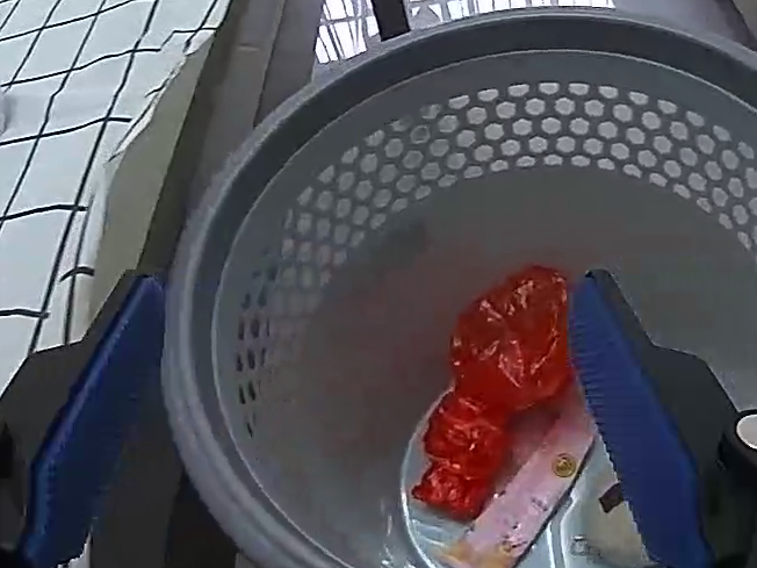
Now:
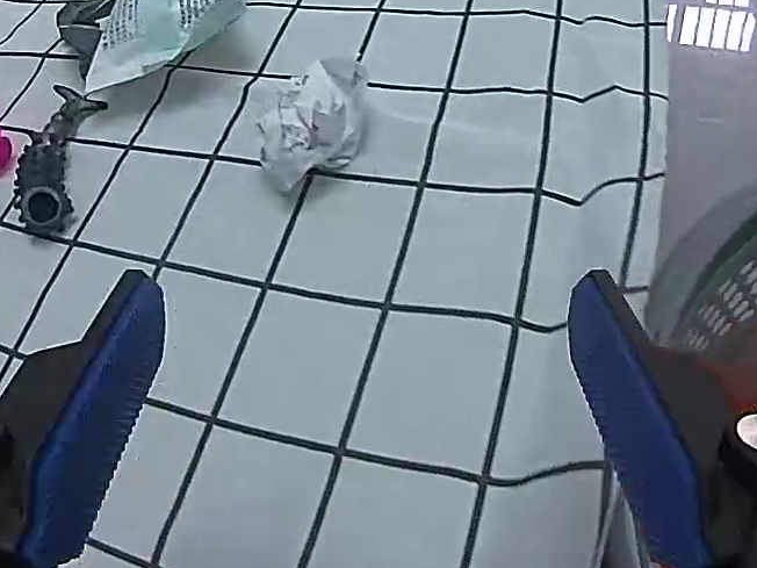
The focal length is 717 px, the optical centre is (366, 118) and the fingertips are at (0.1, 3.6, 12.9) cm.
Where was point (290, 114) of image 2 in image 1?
out of view
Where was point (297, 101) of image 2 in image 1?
out of view
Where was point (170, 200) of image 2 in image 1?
out of view
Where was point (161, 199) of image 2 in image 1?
out of view
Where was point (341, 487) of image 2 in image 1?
out of view
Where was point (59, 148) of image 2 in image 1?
out of view
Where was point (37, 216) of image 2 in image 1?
out of view
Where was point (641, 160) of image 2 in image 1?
[170, 76]
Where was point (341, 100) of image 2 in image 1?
out of view
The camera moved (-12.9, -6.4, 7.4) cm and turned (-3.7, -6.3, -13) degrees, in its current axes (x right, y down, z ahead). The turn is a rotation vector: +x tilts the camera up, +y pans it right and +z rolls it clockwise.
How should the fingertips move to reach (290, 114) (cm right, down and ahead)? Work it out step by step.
In image 1: out of view, so can't triangulate
Depth by eye: about 24.1 cm
Right of the camera = (x - centre x) * depth / focal length = (290 - 366) * 24.1 / 717 = -2.6 cm
Down from the camera = (y - centre y) * depth / focal length = (114 - 118) * 24.1 / 717 = -0.1 cm
From the fingertips = (right, down, depth) - fingertips = (-2.6, -0.1, 24.1) - (0.1, 3.6, 12.9) = (-2.7, -3.7, 11.2) cm
Would the fingertips close on that exact spot? no
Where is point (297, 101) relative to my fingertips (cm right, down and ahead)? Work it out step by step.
In image 1: out of view, so can't triangulate
Depth by eye: about 23.7 cm
Right of the camera = (x - centre x) * depth / focal length = (297 - 366) * 23.7 / 717 = -2.3 cm
Down from the camera = (y - centre y) * depth / focal length = (101 - 118) * 23.7 / 717 = -0.6 cm
From the fingertips = (right, down, depth) - fingertips = (-2.3, -0.6, 23.7) - (0.1, 3.6, 12.9) = (-2.4, -4.2, 10.8) cm
Would the fingertips close on that exact spot? no
